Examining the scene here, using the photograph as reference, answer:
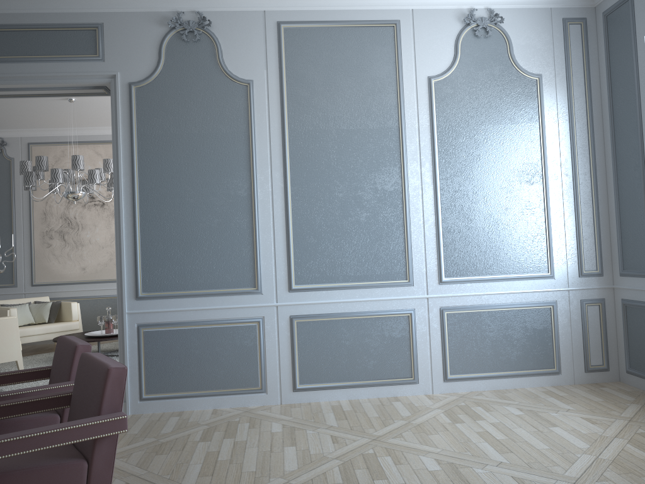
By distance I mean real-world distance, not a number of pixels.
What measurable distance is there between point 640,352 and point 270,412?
8.02 ft

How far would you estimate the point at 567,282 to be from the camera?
391 centimetres

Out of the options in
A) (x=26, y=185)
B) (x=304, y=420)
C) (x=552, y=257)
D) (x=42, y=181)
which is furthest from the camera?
(x=42, y=181)

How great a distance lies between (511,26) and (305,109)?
1.58 meters

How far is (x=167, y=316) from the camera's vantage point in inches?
145

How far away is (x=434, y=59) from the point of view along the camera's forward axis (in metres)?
3.89

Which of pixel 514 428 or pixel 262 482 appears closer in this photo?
pixel 262 482

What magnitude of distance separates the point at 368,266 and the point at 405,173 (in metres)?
0.68

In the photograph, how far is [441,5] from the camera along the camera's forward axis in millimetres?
3905

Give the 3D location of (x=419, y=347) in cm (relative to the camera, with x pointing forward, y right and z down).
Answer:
(380, 66, 78)

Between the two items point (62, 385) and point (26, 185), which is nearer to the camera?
point (62, 385)

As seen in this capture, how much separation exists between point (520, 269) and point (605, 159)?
1002 millimetres

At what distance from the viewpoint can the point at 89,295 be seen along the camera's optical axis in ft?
23.5

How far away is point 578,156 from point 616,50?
29.1 inches

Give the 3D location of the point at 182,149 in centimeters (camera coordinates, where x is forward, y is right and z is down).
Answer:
(373, -93, -55)

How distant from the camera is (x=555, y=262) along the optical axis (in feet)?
12.8

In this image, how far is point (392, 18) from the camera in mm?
3881

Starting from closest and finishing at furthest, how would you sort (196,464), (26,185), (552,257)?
1. (196,464)
2. (552,257)
3. (26,185)

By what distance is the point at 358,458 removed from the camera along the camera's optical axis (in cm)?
268

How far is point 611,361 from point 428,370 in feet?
4.27

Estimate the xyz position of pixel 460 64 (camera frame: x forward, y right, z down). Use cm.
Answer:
(391, 96, -117)

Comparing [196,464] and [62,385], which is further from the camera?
[196,464]

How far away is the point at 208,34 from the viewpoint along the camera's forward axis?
3767 millimetres
